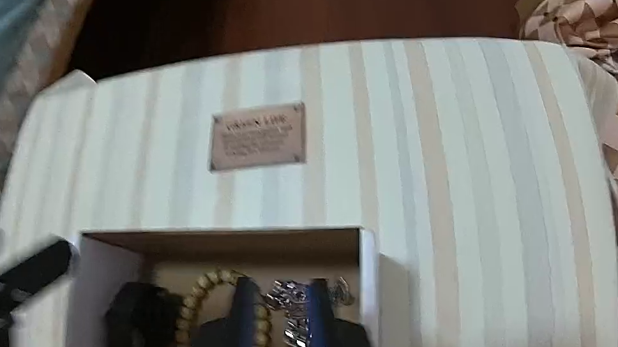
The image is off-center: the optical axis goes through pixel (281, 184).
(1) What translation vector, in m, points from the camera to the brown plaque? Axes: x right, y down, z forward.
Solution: [-0.021, -0.038, 0.292]
